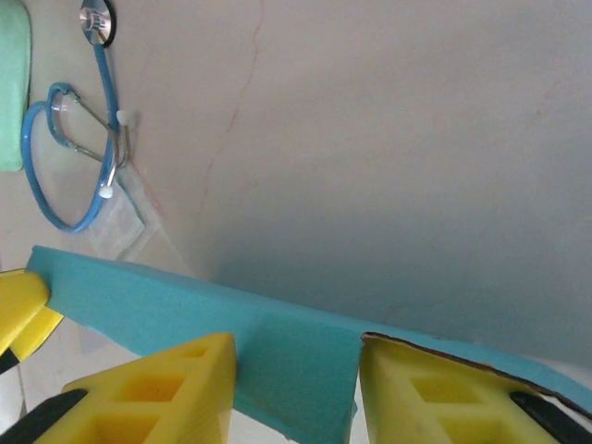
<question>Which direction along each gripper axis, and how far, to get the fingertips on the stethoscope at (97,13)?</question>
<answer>left by 183 millimeters / up by 95 millimeters / forward by 307 millimeters</answer>
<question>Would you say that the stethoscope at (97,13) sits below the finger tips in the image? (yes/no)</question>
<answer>no</answer>
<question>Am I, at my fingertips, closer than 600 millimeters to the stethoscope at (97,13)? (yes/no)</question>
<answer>yes</answer>
